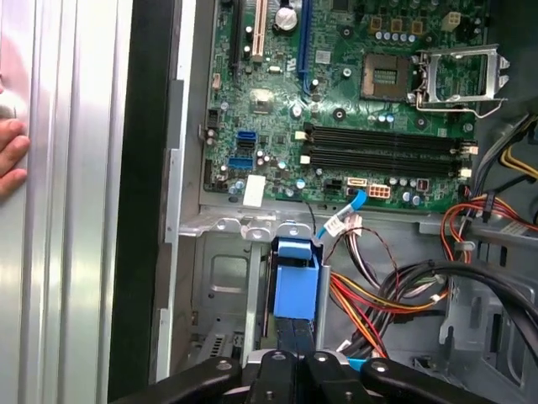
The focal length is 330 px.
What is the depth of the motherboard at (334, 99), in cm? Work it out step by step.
Real span ≈ 23.9 cm
Endpoints: (210, 93), (474, 106)
Span in pixels = √((474 − 210)² + (106 − 93)²) = 264 px
Depth = focal length × real span / span in pixels = 330 × 23.9 / 264 = 29.9 cm
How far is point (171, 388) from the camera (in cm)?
9.2
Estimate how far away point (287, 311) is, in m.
0.170
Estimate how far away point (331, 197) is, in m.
0.308
